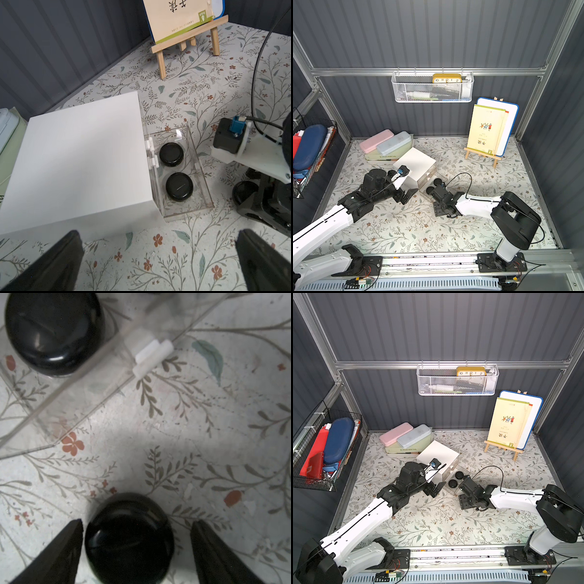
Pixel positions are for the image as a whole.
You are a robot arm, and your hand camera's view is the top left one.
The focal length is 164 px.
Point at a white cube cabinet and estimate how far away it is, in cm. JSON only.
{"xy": [81, 164], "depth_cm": 18.8}
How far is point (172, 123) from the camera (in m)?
0.387
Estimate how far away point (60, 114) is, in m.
0.235
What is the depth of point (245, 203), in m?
0.221
